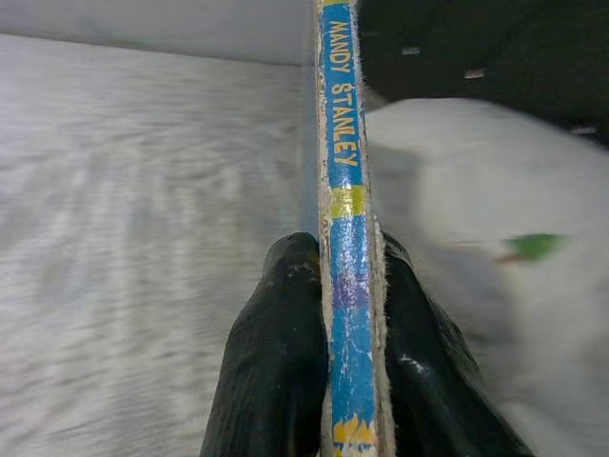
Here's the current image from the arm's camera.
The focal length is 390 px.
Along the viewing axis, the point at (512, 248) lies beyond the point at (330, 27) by 310 millimeters.
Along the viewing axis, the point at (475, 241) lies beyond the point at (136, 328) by 59 millimeters.
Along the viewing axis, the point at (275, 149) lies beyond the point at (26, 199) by 260 millimeters.
